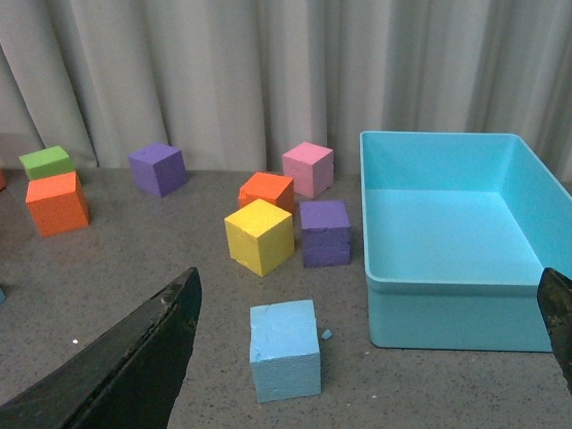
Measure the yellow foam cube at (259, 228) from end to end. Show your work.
Real size ≈ 9.2 cm
Edge pixels: (255, 201), (267, 274)
Apparent size = sqrt((267 - 255)^2 + (274 - 201)^2) = 74 px
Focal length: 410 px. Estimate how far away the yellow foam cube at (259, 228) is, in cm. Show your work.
Depth = focal length * real size / apparent size = 410 * 9.2 / 74 = 51.0 cm
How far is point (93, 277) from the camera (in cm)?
49.9
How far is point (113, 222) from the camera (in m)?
0.60
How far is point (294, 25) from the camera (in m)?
0.61
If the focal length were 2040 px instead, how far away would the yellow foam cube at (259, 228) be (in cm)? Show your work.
Depth = focal length * real size / apparent size = 2040 * 9.2 / 74 = 253.6 cm
